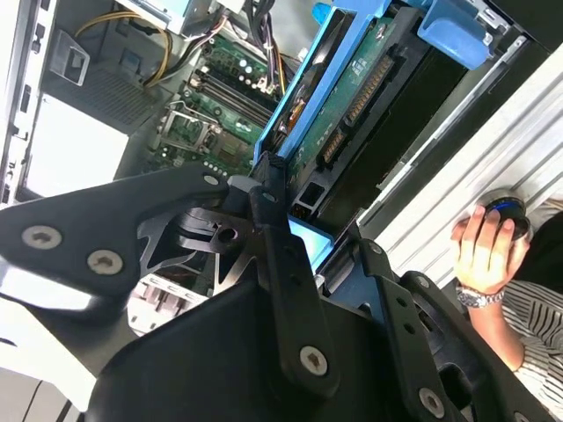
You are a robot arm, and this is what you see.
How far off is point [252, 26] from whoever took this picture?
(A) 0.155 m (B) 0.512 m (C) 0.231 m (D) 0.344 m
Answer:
D
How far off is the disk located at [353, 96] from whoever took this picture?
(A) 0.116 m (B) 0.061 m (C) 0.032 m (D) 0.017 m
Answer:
A
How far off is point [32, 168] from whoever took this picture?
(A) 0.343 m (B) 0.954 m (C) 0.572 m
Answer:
A
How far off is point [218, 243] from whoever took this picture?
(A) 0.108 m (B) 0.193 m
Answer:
A
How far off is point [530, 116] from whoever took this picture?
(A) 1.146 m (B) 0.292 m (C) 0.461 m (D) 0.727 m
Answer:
C
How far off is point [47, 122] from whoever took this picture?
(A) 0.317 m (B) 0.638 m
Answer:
A
